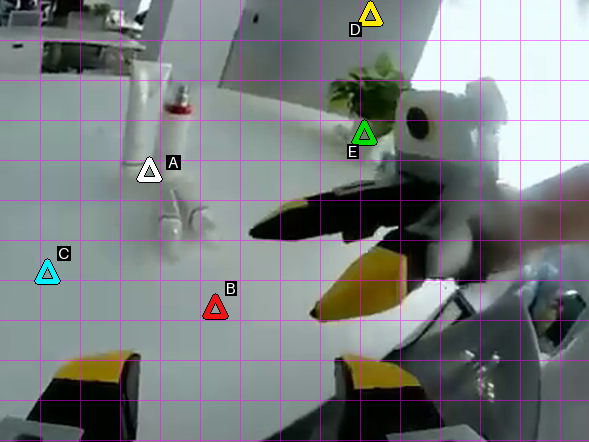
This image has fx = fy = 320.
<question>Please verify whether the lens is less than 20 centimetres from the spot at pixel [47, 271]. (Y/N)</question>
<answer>N</answer>
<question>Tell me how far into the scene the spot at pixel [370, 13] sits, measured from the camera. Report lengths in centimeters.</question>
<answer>238.6</answer>
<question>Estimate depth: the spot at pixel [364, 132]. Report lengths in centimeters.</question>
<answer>108.7</answer>
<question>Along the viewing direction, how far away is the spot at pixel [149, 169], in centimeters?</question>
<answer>45.6</answer>
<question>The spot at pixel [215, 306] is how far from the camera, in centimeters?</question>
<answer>32.2</answer>
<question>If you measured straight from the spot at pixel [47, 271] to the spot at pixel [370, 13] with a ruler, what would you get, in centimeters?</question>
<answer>302.5</answer>
